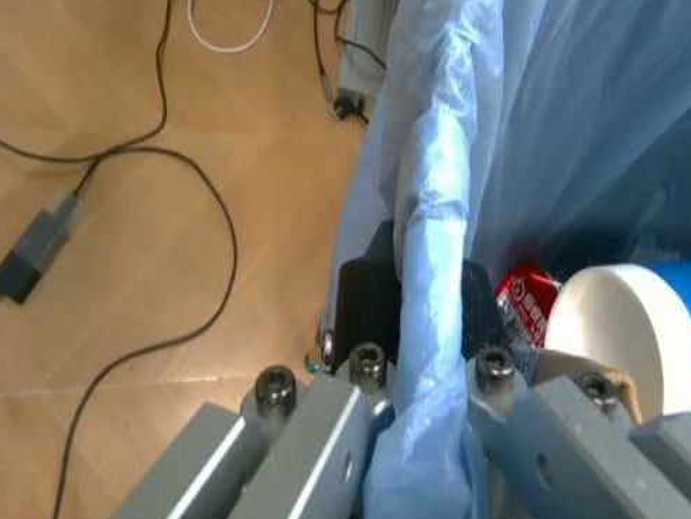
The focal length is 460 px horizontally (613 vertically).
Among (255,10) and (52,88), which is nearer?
(52,88)

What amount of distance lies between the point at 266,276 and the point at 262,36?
1.486ft

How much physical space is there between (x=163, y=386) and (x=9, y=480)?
250 millimetres

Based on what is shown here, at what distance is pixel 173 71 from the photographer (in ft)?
3.385

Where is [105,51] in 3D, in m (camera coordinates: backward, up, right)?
(-1.023, 0.342, -0.523)

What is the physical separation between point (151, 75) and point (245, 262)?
388mm

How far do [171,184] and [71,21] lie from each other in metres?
0.378

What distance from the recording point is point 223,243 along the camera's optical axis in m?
0.940

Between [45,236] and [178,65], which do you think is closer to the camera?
[45,236]

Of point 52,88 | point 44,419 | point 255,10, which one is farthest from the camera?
point 255,10

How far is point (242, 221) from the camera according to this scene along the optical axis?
0.959 metres

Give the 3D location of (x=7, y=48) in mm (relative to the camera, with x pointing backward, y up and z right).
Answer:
(-993, 333, -708)

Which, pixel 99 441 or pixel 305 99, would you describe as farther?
pixel 305 99

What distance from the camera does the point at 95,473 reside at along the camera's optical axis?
798 millimetres

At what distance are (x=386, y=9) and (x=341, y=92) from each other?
0.215m

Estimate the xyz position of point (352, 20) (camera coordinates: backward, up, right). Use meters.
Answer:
(-1.087, 0.427, 0.020)

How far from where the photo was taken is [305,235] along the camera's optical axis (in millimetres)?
969

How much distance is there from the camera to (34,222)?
86.6cm

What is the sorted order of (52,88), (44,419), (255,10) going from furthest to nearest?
(255,10) → (52,88) → (44,419)

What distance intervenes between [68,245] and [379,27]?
75.1 centimetres

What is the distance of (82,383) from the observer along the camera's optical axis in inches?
32.78

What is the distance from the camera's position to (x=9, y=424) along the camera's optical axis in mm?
800

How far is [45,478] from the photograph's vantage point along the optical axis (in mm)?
786
